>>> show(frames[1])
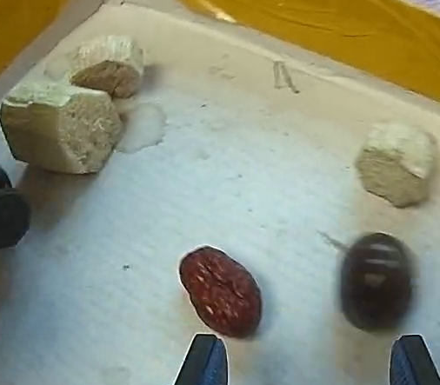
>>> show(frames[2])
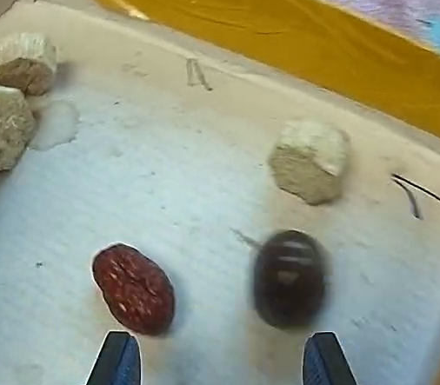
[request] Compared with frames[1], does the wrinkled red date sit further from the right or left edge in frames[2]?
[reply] right
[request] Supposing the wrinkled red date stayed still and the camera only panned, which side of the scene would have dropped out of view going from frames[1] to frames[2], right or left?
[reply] left
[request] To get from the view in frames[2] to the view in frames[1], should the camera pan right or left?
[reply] left
